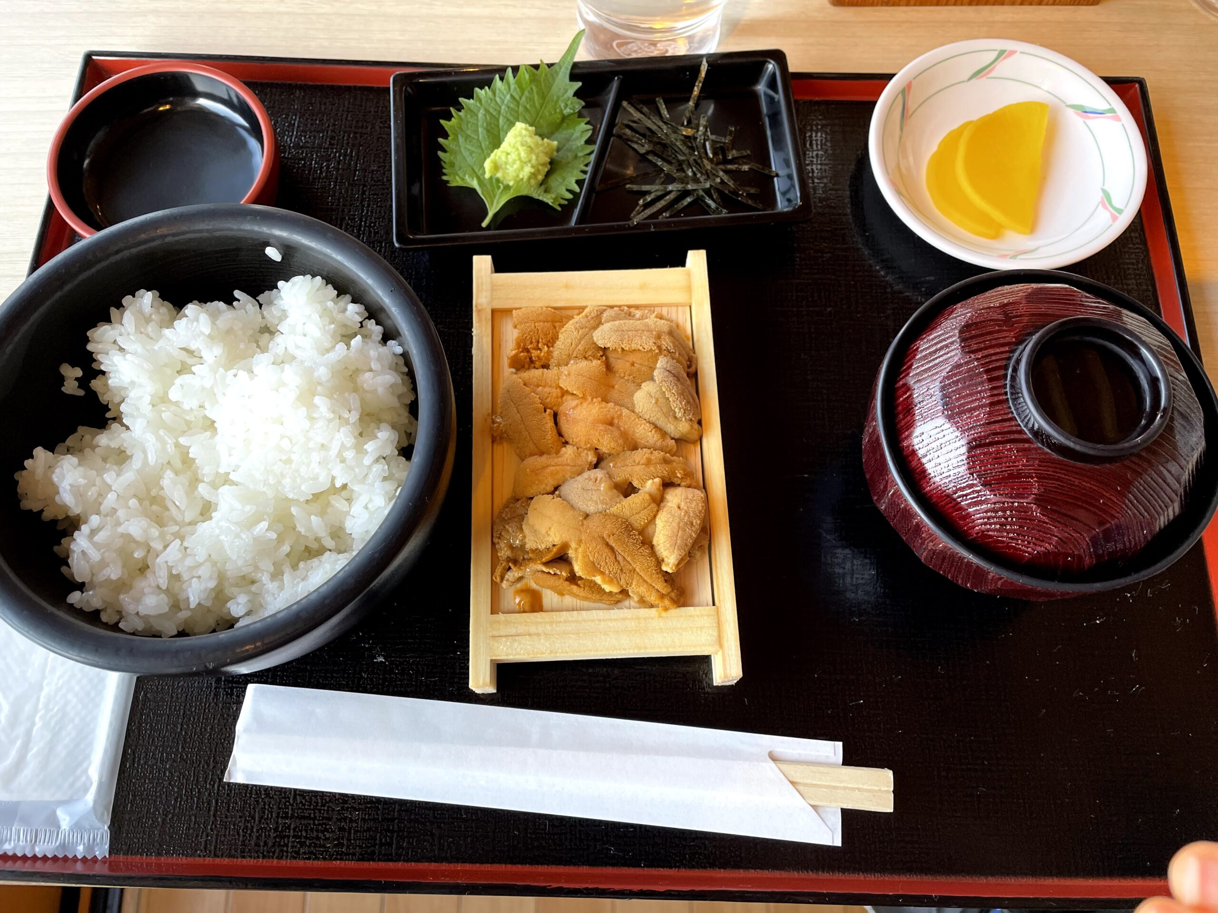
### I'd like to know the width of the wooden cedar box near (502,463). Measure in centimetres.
roughly 8.0 centimetres

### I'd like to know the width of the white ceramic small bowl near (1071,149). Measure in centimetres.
roughly 11.3 centimetres

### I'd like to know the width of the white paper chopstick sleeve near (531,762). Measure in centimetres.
roughly 3.0 centimetres

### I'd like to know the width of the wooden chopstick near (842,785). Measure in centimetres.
roughly 1.3 centimetres

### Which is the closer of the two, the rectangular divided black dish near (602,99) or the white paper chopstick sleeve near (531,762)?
the white paper chopstick sleeve

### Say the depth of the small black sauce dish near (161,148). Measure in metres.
roughly 0.348 metres

